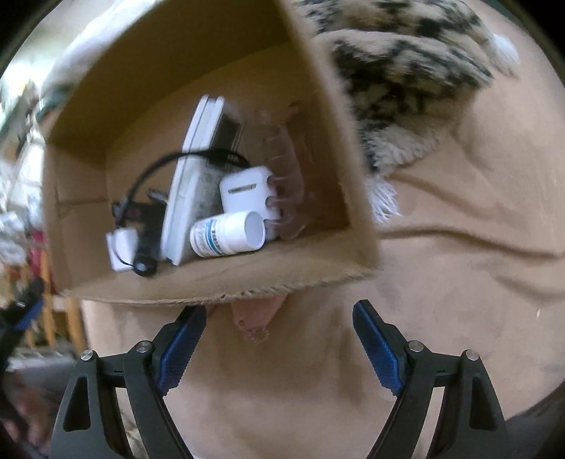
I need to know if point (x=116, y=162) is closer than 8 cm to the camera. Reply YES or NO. NO
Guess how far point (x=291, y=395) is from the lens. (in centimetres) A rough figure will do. 14
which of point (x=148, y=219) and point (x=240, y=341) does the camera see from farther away point (x=148, y=219)
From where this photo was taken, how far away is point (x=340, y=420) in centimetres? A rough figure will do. 12
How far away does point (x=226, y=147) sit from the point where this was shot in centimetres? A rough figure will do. 15
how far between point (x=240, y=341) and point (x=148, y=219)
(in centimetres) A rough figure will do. 15
